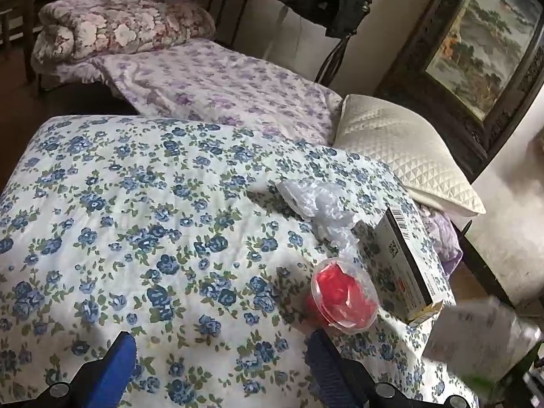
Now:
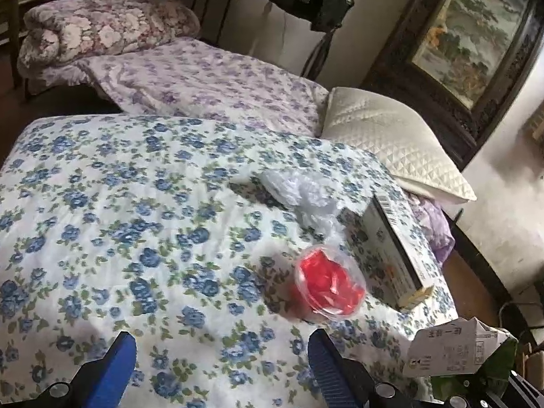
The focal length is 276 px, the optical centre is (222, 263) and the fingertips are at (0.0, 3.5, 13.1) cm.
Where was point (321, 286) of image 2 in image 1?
[336, 299]
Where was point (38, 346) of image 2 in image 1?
[52, 350]
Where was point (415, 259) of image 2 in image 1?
[425, 273]
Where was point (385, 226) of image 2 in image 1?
[398, 240]
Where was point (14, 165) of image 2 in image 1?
[29, 164]
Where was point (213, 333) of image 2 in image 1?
[228, 343]
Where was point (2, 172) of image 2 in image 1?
[16, 170]
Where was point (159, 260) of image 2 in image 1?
[177, 267]
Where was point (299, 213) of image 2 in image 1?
[314, 224]
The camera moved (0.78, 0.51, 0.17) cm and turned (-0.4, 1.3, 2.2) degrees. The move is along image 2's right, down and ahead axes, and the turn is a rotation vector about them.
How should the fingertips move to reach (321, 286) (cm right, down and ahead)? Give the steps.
In image 1: (336, 299)
Lens distortion: small
Corrected for the turn = (336, 299) rotated by (0.4, -1.3, -2.2) degrees = (330, 292)
Parallax in x = 330 − 321 = 9 px, too small to triangulate
Depth ≈ 16.7 cm
Right of the camera ≈ 6.3 cm
Down from the camera ≈ 1.5 cm
Offset = (right, down, depth) − fingertips = (6.3, 1.5, 16.7) − (0.0, 3.5, 13.1) = (6.3, -2.0, 3.6) cm
Would the fingertips close on that exact spot? no
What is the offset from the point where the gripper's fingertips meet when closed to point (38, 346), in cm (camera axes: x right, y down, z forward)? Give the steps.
In image 1: (52, 350)
Lens distortion: significant, but it mostly cancels in the depth
Corrected for the turn = (52, 350) rotated by (0.4, -1.3, -2.2) degrees = (47, 356)
Parallax in y = 356 − 346 = 10 px
Pixels from centre = 356 − 263 = 93 px
Depth = (focal length × move down − pixels from centre × move ahead) / parallax = (276 × 0.51 − 93 × 0.17) / 10 = (140.76 − 15.81) / 10 = 124.95 / 10 = 12.5 cm
Right of the camera ≈ -10.4 cm
Down from the camera ≈ 4.7 cm
Offset = (right, down, depth) − fingertips = (-10.4, 4.7, 12.5) − (0.0, 3.5, 13.1) = (-10.4, 1.2, -0.6) cm
Would the fingertips close on that exact spot? no
